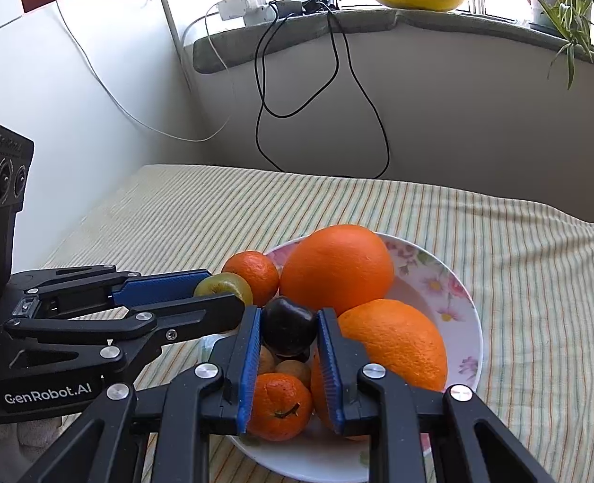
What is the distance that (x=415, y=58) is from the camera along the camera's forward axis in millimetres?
363

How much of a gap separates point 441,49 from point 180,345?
0.506 m

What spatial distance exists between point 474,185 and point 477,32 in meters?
0.280

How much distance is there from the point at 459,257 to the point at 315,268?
0.474 feet

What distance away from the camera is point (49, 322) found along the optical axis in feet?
0.261

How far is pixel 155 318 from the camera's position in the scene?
10.2 centimetres

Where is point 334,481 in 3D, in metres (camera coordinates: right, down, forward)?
(0.019, 0.114, 0.103)

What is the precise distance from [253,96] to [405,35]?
1.030 ft

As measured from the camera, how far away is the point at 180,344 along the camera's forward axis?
0.211 m

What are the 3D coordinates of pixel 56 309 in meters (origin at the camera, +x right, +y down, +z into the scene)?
(-0.128, 0.037, 0.113)

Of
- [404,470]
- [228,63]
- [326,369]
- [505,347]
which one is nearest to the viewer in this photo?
[404,470]

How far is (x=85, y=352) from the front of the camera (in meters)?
0.071

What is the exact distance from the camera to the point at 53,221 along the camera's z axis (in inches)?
14.34

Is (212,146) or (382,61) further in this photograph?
(212,146)

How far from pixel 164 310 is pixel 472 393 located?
11.8cm

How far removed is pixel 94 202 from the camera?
17.18 inches

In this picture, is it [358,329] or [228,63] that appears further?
[228,63]

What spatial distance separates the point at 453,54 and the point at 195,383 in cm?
49.5

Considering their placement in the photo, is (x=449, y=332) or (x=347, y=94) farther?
(x=347, y=94)

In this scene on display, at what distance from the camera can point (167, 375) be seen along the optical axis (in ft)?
0.628

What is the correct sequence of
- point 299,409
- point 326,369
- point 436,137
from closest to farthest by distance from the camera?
point 326,369 < point 299,409 < point 436,137

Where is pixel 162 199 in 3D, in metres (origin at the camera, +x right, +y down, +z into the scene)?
(-0.192, -0.060, 0.384)

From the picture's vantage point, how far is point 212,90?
551 millimetres
